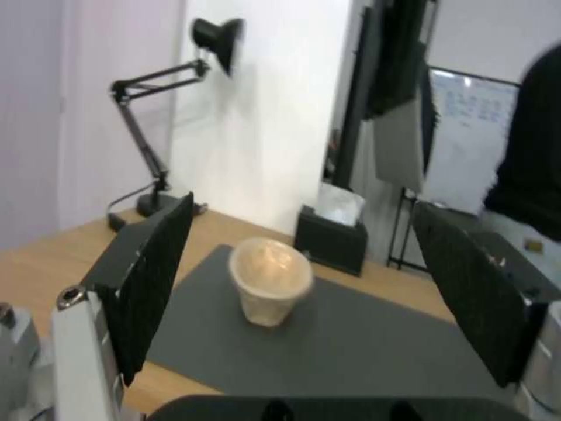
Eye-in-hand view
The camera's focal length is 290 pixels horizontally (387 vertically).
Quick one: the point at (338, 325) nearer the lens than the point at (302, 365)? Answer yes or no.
no
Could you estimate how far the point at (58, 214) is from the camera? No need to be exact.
It's roughly 109 centimetres from the lens.
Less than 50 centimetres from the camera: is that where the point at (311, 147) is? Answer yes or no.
no
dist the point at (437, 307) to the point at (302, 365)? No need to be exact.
Looks like 48 centimetres.
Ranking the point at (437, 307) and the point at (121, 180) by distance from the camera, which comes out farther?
My answer is the point at (121, 180).
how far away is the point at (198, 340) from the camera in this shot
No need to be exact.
Roughly 42 centimetres.
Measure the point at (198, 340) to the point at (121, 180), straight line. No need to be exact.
Roughly 79 centimetres.
